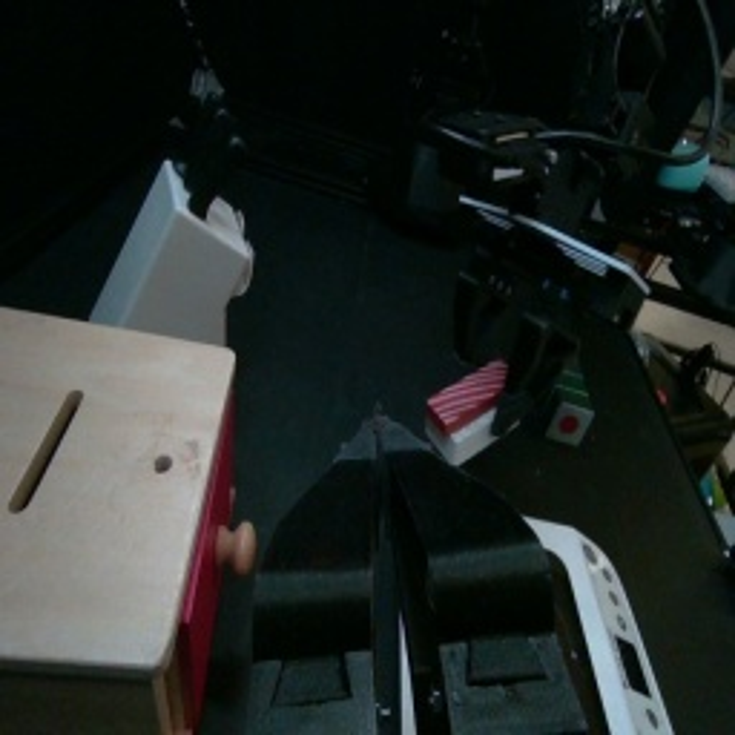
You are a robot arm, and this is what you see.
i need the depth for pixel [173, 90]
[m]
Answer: 0.625 metres.
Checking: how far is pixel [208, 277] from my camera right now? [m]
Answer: 0.310 metres.
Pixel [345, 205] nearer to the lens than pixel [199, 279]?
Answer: No.
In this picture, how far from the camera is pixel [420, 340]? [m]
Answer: 0.487 metres.
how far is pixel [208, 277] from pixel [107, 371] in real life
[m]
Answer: 0.103 metres.
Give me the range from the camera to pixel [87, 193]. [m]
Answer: 0.488 metres.
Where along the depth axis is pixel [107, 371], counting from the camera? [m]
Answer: 0.222 metres.
